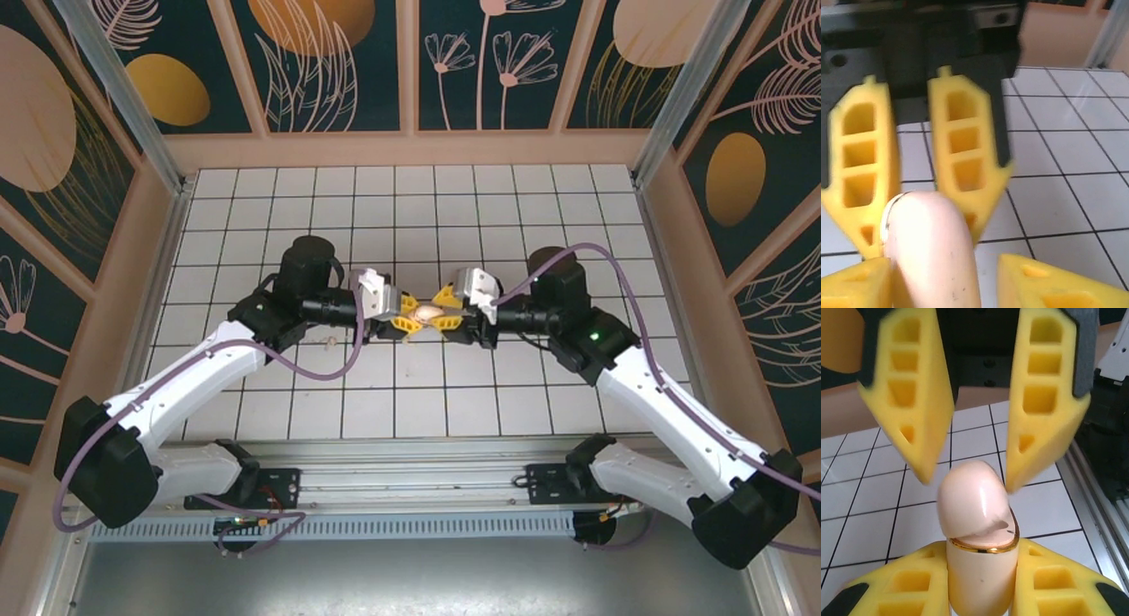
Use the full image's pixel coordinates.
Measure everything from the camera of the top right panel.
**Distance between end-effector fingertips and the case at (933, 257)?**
1 centimetre

